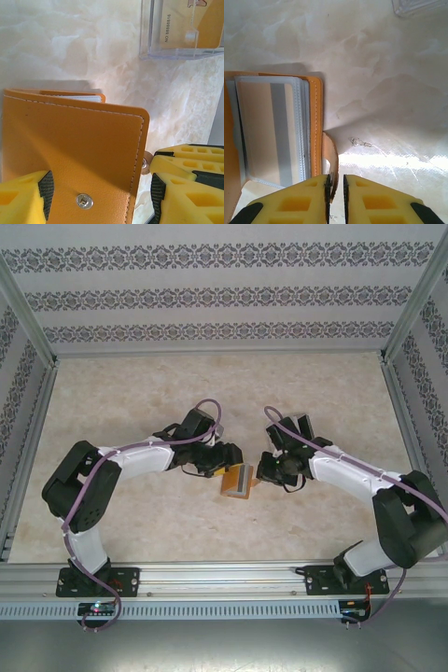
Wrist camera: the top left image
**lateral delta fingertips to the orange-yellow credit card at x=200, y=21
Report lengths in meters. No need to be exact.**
right 0.09

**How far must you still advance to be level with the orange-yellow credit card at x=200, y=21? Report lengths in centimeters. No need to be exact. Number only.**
12

